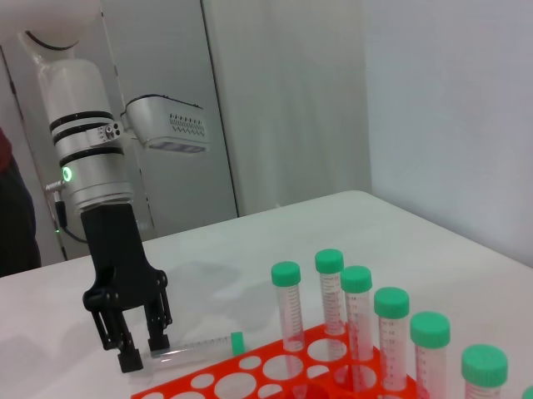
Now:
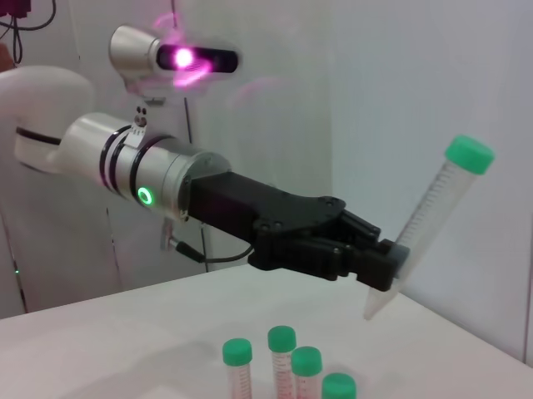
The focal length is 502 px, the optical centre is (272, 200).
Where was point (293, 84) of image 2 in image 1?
[322, 26]
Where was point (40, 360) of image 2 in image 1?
hidden
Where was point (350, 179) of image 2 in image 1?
[385, 118]
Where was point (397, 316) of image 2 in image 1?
[438, 252]
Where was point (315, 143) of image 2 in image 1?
[346, 87]
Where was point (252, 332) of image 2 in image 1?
hidden
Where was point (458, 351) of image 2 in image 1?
[503, 283]
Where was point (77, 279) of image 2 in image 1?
hidden
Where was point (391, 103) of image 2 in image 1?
[430, 33]
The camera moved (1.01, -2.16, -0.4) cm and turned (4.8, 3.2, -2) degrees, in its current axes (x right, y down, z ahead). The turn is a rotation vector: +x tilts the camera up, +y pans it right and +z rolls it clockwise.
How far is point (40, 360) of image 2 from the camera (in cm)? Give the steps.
Match in image 1: hidden, so can't triangulate
Depth ≈ 59.6 cm
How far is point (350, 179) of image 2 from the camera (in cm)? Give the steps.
Match in image 1: (385, 118)
Lens distortion: small
Corrected for the turn = (385, 118) rotated by (-4.8, -3.2, 2) degrees = (357, 165)
Disparity in y = 165 − 179 = -14 px
Pixels from centre = 165 − 200 = -35 px
Depth = (focal length × move down − pixels from centre × move ahead) / disparity = (502 × (-2.16) − (-35) × (-0.4)) / (-14) = (-1084.32 − 14) / (-14) = -1098.32 / (-14) = 78.5 cm
